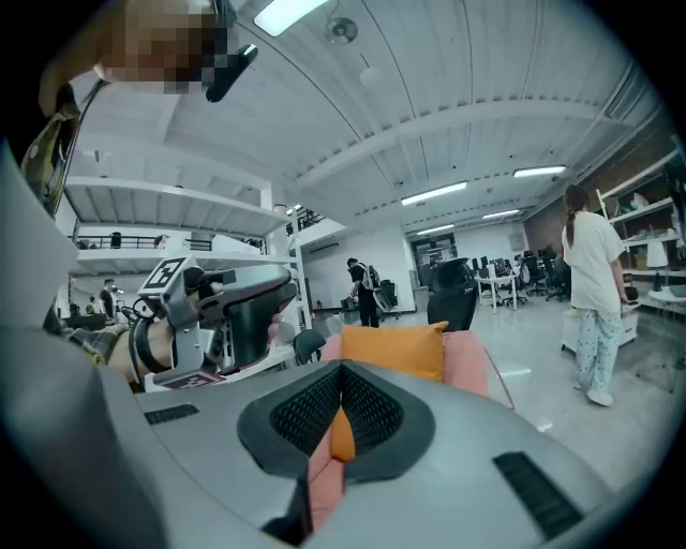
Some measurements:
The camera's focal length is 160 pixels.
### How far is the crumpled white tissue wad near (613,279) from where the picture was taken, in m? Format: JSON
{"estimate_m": null}

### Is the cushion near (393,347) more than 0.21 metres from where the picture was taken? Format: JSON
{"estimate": true}

